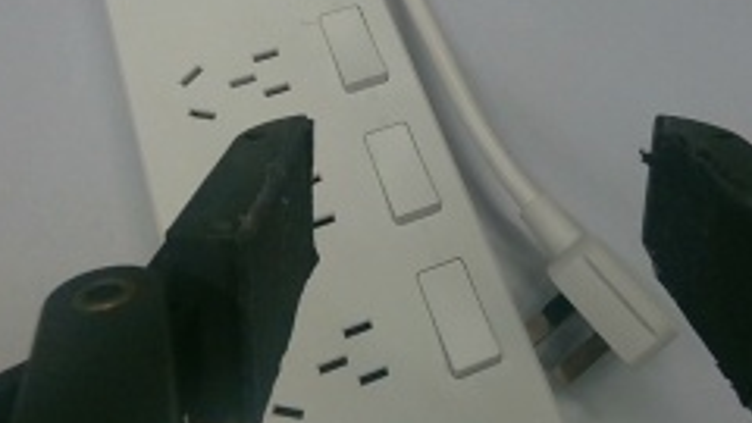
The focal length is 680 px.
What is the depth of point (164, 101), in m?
0.21
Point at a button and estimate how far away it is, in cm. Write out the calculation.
Pixel: (468, 339)
Opposite edges: (436, 266), (478, 368)
Size in the image = √((478 − 436)² + (368 − 266)²) = 110 px
Physical size ≈ 2.9 cm
Distance = focal length × physical size / size in the image = 680 × 2.9 / 110 = 17.9 cm
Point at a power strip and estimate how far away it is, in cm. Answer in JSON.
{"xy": [412, 415], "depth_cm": 17.4}
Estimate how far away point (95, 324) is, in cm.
6.4
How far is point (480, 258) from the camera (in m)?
0.19
